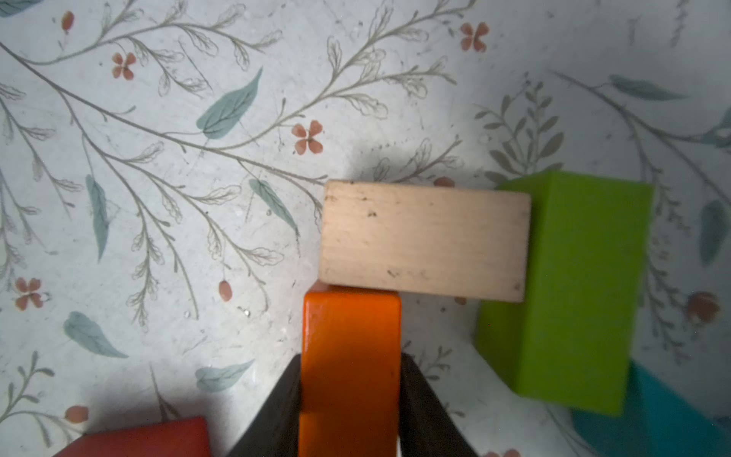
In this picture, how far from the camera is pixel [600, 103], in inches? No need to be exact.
4 in from the camera.
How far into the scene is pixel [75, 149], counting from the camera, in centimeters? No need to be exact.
11 cm from the camera.
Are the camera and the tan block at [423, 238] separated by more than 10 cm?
No
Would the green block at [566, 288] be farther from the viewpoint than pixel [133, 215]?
No
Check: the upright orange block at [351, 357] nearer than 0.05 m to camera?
No
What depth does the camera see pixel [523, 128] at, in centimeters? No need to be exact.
The depth is 10 cm.
